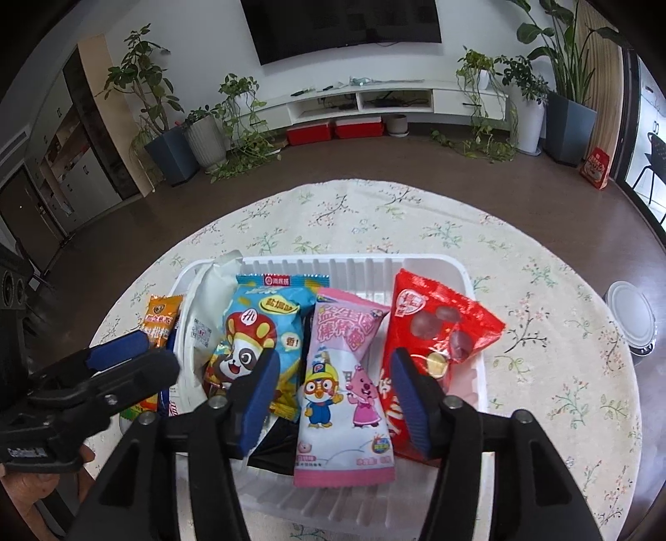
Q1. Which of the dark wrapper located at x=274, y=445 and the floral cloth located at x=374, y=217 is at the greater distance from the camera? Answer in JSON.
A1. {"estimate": "floral cloth"}

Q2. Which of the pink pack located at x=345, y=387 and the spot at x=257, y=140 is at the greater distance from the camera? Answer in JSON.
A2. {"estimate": "spot at x=257, y=140"}

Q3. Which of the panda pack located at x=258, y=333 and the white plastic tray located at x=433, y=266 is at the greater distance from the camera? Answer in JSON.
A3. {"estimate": "white plastic tray"}

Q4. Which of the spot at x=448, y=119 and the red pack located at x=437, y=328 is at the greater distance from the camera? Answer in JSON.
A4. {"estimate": "spot at x=448, y=119"}

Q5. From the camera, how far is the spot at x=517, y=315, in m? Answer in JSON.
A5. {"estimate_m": 0.168}

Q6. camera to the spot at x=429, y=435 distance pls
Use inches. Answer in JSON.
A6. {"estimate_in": 2.5}

